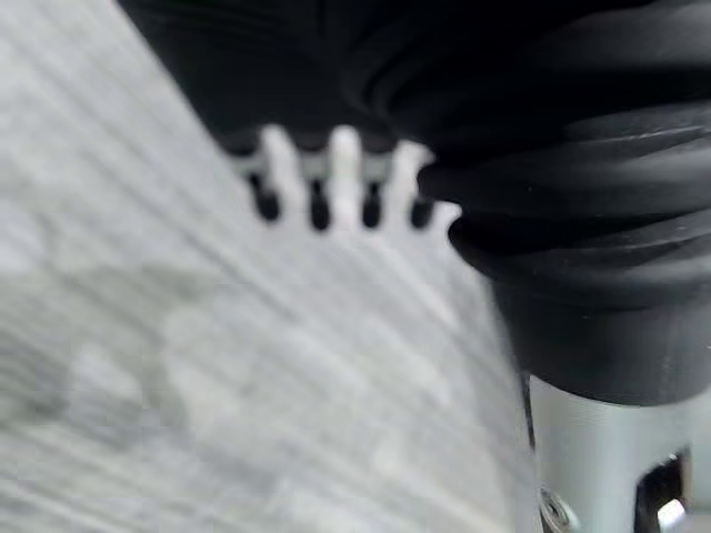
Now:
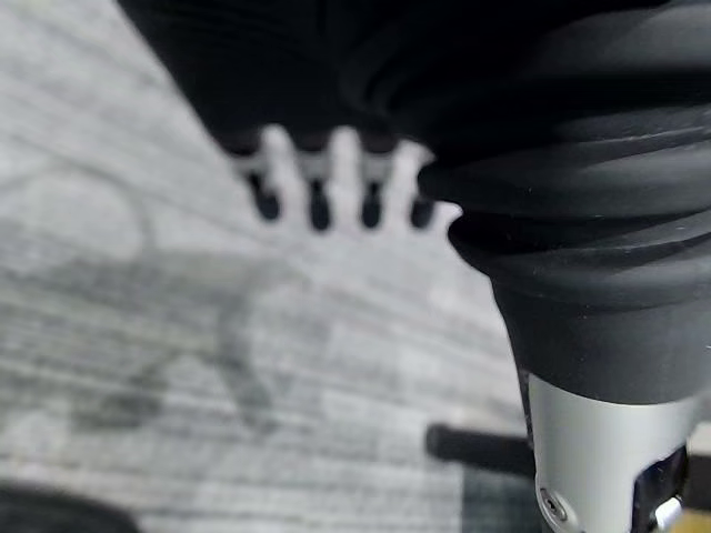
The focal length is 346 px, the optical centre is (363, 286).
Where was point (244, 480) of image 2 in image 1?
out of view
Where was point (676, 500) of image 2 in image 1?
on the gripper
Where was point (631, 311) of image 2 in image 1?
on the gripper
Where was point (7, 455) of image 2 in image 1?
out of view
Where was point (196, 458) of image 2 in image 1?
out of view
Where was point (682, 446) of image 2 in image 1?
on the gripper
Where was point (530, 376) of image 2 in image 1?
on the gripper
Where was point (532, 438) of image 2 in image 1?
on the gripper
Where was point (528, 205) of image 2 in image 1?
on the gripper
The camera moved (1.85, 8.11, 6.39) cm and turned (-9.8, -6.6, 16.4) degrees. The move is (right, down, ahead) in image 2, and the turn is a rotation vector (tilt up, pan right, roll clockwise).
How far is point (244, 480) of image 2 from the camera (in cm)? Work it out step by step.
In image 1: out of view, so can't triangulate
Depth by eye ≈ 26.8 cm
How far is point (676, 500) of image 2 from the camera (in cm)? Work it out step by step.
In image 1: it moves with the camera, so can't triangulate
Depth by eye ≈ 10.8 cm
